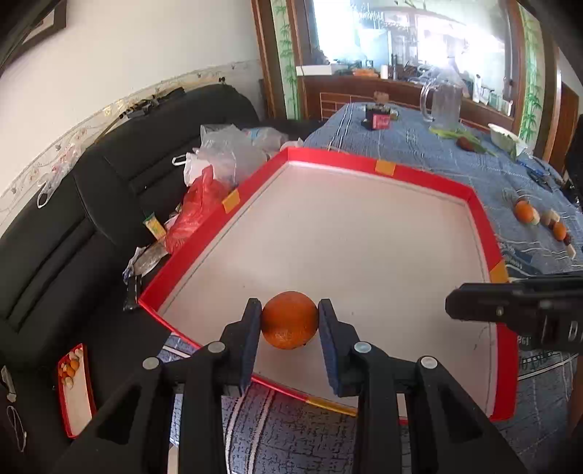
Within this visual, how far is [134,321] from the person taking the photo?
505 mm

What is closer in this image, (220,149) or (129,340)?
(129,340)

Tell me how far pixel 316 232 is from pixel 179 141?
886 mm

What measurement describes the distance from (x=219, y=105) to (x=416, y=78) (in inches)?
39.81

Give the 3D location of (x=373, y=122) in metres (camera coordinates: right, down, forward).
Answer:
(0.175, -0.258, 0.393)

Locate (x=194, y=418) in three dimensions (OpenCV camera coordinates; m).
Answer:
(-0.024, 0.044, 0.041)

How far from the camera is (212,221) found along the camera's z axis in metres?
0.181

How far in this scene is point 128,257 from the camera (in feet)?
2.162

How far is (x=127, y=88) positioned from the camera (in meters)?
0.643

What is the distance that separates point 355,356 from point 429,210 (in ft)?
0.676

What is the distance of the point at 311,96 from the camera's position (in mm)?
1056

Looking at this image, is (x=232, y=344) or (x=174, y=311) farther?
(x=174, y=311)

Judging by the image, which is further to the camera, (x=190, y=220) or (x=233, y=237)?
(x=190, y=220)

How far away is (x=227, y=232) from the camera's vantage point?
0.200 m

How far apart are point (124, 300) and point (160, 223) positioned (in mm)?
331

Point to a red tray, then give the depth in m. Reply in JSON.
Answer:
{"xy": [386, 170], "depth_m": 0.243}

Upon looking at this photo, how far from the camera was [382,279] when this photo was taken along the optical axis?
15.5 cm

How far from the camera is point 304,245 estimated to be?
0.184 m
